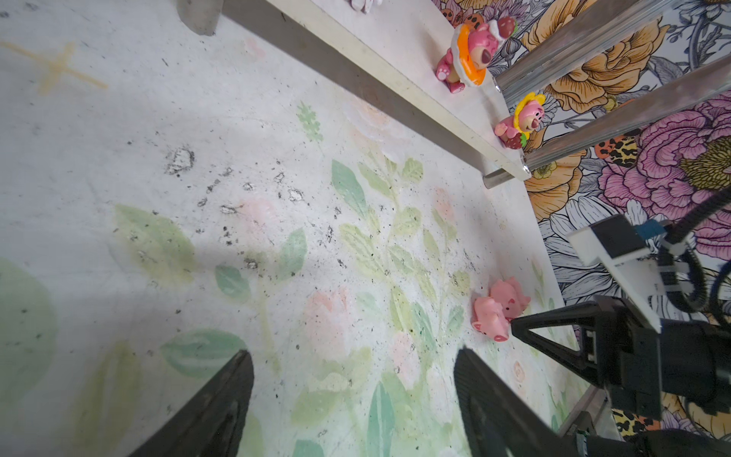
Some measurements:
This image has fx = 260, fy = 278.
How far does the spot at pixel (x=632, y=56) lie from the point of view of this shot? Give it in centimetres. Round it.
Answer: The depth is 62 cm.
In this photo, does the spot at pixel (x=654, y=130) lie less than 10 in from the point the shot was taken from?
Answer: no
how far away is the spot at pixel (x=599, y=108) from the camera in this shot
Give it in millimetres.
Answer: Maybe 653 mm.
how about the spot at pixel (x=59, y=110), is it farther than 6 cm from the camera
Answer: yes
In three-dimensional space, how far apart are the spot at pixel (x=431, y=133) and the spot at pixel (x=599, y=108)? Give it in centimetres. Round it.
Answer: That's roughly 60 cm.
